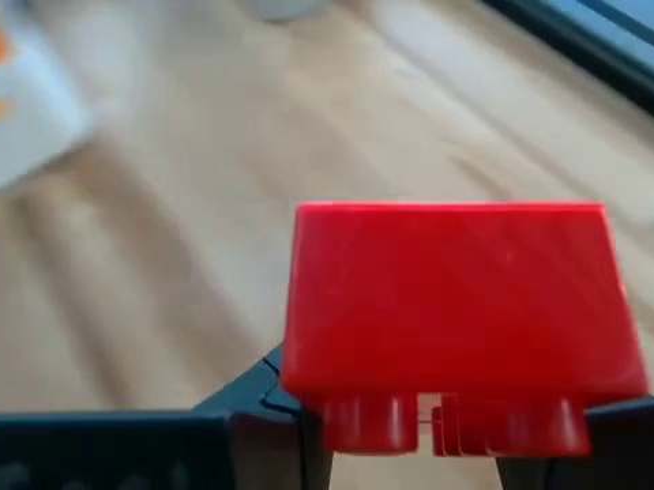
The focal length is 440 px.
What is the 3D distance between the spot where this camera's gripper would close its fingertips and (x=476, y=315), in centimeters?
5.2

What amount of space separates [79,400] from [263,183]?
17.3 centimetres

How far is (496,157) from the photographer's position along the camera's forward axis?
307mm

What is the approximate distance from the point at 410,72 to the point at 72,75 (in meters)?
0.285

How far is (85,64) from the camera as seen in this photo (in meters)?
0.395

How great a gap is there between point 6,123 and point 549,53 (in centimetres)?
39.9

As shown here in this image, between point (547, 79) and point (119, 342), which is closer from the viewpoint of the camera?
point (119, 342)

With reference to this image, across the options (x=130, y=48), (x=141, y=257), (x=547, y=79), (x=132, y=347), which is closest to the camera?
(x=132, y=347)

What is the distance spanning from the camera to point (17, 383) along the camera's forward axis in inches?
10.59

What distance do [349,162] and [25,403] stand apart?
24.6 cm

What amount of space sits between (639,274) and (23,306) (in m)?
0.387

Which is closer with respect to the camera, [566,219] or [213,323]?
[566,219]

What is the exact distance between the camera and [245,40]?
39.0cm

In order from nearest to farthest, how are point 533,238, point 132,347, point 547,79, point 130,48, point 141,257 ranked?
point 533,238, point 132,347, point 141,257, point 547,79, point 130,48

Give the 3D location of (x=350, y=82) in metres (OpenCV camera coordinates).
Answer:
(0.020, -0.131, 0.354)

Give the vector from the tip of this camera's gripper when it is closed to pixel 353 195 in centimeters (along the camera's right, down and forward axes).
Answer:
(0.0, -5.3, 19.7)

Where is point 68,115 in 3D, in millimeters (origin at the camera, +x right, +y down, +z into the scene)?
(-179, -91, 321)

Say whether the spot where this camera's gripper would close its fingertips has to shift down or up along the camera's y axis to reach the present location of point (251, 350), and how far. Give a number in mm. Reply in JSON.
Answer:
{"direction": "down", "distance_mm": 43}

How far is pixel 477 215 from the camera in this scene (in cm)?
6.3

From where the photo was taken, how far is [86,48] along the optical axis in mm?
404

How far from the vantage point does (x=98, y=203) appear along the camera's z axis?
0.324 meters

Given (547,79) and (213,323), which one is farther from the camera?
(547,79)

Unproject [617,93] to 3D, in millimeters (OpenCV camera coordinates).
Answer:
(225, -118, 322)

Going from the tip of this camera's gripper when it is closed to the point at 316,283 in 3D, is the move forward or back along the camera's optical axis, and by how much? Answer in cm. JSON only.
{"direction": "back", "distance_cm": 4.6}

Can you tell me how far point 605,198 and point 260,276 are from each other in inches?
9.26

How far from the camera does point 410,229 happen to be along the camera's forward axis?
63 mm

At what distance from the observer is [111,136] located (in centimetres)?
35.3
